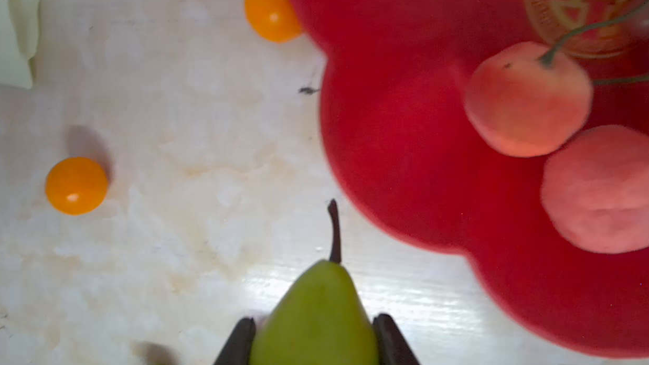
If something struck the orange ball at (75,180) on its right as seen in the photo, would the orange ball move toward the edge or the middle of the frame?
Answer:
the edge
Which half of the photo would you search to find the orange ball, left or right?
Answer:
left
